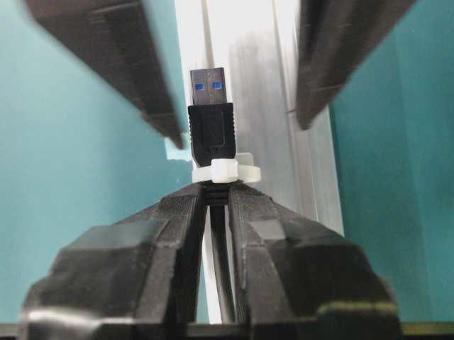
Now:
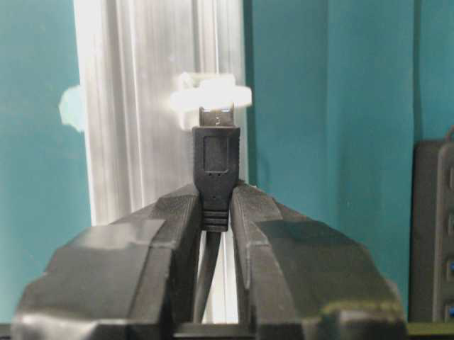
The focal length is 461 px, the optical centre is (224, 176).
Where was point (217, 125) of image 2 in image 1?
moved
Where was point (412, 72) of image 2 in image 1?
out of view
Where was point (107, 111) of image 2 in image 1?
out of view
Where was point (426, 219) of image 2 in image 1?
out of view
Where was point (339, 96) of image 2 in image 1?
out of view
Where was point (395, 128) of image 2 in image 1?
out of view
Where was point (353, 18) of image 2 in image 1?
out of view
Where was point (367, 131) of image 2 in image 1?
out of view
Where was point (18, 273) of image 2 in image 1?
[115, 107]
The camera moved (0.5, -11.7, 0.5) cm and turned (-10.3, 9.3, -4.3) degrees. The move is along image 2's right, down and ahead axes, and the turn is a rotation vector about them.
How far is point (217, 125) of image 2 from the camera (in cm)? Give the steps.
In image 1: it moved, so can't triangulate
Estimated depth ~ 15.0 cm
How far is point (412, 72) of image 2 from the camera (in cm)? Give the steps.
In image 1: out of view, so can't triangulate
Estimated depth ~ 21.3 cm
